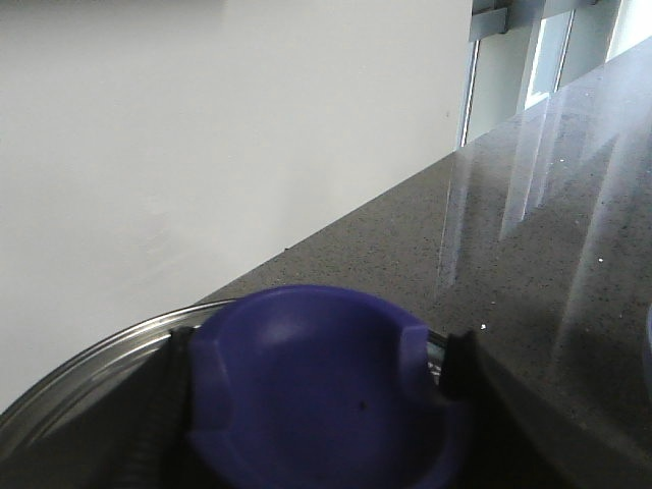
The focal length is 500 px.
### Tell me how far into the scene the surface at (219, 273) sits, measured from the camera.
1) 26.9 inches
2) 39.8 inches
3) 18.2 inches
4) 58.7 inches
3

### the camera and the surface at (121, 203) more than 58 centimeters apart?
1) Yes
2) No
2

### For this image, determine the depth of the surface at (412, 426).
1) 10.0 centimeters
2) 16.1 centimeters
1

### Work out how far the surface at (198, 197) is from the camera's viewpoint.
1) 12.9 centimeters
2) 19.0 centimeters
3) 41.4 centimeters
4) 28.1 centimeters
3

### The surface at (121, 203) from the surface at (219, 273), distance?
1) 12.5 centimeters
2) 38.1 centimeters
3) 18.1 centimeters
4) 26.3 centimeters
1

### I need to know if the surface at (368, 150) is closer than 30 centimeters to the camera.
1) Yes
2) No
2

